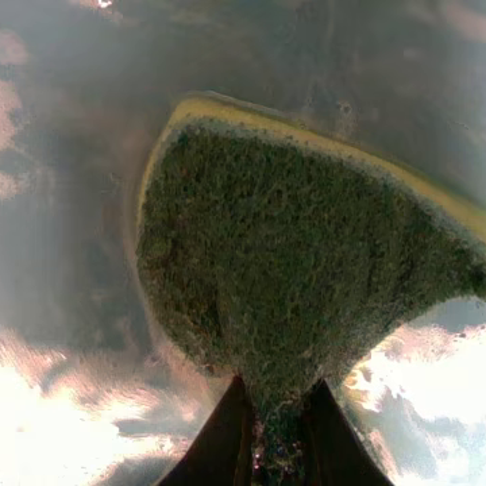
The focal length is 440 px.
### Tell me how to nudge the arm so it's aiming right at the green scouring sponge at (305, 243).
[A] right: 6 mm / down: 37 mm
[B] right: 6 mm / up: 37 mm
[B] right: 6 mm / up: 37 mm

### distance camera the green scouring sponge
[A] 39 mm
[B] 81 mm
[B] 81 mm

